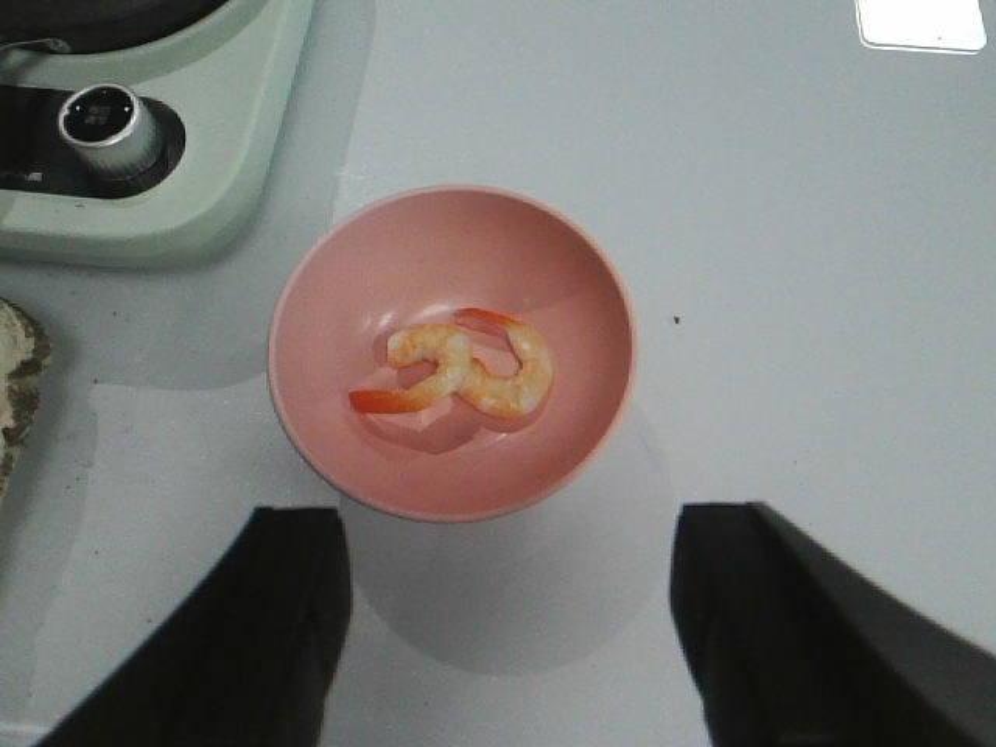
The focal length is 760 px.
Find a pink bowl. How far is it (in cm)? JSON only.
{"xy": [420, 256], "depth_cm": 32.2}
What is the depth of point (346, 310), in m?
0.315
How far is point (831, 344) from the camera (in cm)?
34.5
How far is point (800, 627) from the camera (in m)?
0.084
